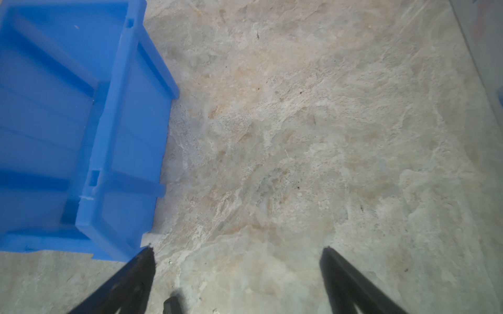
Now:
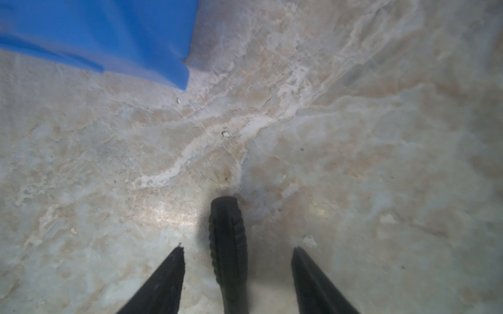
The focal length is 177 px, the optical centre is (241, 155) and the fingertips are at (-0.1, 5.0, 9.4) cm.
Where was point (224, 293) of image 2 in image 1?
out of view
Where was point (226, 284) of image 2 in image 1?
out of view
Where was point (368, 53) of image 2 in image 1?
[224, 216]
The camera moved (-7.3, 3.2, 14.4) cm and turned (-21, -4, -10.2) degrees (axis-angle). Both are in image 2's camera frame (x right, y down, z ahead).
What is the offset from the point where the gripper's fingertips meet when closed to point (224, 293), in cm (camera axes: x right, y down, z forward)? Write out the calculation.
In image 1: out of view, so can't triangulate
Estimated depth ≈ 9.9 cm
Right of the camera ≈ -1.0 cm
Down from the camera ≈ 7.3 cm
Offset = (right, down, depth) - fingertips = (-1.0, 7.3, 9.9) - (-0.1, 5.0, 9.4) = (-0.9, 2.3, 0.5) cm
Between the fingers? no
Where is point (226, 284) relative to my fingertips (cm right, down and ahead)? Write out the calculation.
In image 1: out of view, so can't triangulate
Estimated depth ≈ 9.6 cm
Right of the camera ≈ -0.8 cm
Down from the camera ≈ 6.6 cm
Offset = (right, down, depth) - fingertips = (-0.8, 6.6, 9.6) - (-0.1, 5.0, 9.4) = (-0.7, 1.6, 0.2) cm
Between the fingers? maybe
